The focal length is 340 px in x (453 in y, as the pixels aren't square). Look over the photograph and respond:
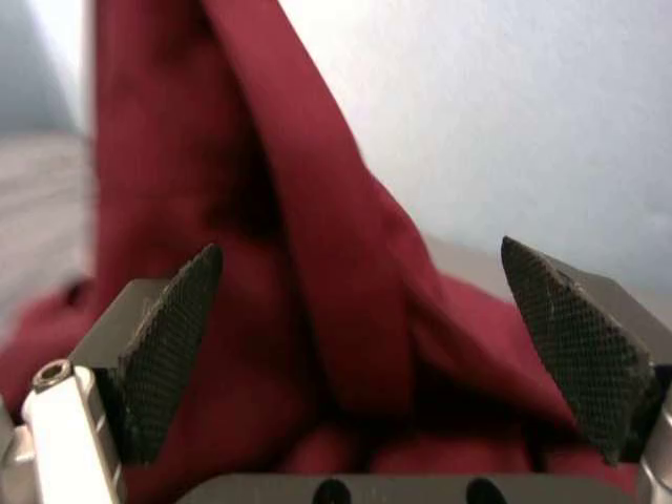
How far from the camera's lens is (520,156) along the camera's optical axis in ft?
1.549

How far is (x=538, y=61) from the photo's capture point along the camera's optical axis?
43.2 cm

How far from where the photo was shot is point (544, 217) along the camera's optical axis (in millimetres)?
480

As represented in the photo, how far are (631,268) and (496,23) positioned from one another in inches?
12.01

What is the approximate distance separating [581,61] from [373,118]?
281mm

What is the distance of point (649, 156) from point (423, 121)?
278 mm

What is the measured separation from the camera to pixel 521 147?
46.8 cm

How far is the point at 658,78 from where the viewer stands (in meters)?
0.383

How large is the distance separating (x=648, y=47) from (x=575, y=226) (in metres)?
0.170

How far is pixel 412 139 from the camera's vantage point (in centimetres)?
53.7

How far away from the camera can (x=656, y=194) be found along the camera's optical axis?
41.3 centimetres

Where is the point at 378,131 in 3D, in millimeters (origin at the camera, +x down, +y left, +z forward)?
(-151, -76, 561)

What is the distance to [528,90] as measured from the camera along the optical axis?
44.5cm

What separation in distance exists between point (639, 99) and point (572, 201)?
110 mm

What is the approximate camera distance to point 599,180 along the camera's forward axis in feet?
1.431

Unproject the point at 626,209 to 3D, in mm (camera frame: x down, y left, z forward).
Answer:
(-42, -379, 431)

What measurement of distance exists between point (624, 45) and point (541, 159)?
0.402 ft

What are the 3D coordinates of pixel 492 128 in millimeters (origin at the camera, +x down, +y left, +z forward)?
(-132, -227, 478)
